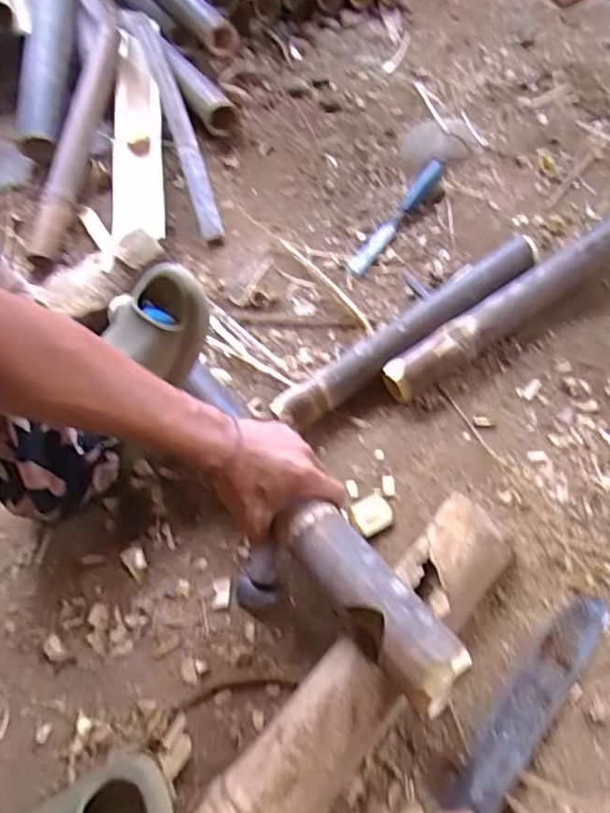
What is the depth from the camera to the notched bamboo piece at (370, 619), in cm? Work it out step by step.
Edge pixels: (292, 513), (451, 689)
Physical size across the view ≈ 18.8 cm
Apparent size = √((451 − 292)² + (689 − 513)²) = 237 px
Focal length ≈ 580 px
Distance = focal length × physical size ÷ apparent size = 580 × 18.8 ÷ 237 = 46.0 cm
